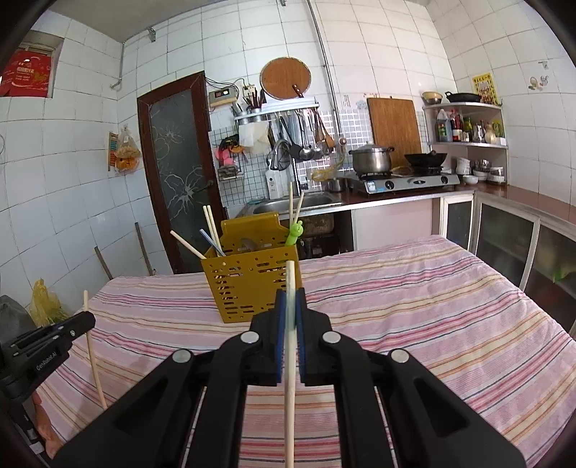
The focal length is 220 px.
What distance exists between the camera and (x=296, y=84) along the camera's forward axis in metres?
1.356

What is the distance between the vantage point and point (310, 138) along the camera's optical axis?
1443mm

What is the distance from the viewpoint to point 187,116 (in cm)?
142.1

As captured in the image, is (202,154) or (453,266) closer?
(453,266)

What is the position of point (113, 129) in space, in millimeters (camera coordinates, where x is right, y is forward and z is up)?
(-1531, 1312, 939)

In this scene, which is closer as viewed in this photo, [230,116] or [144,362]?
[144,362]

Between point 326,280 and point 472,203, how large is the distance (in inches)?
52.95

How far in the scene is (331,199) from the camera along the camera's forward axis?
4.080ft

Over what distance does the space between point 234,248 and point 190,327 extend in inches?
6.85

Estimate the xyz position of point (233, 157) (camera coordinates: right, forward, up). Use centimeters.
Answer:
(-40.3, 151.8, 57.4)

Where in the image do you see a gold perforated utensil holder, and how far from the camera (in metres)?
(252, 284), 0.344 metres

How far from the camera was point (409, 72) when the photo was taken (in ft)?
4.293

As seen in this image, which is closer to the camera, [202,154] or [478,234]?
[478,234]

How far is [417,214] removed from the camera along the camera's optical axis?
1162 mm

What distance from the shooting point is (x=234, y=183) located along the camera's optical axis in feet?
5.218

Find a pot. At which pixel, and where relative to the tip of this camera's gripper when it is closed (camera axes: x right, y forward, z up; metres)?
(373,158), offset (0.483, 1.031, 0.483)

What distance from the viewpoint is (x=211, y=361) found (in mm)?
66

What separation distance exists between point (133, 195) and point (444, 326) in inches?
84.26

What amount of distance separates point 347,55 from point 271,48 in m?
0.602

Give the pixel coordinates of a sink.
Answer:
(318, 200)
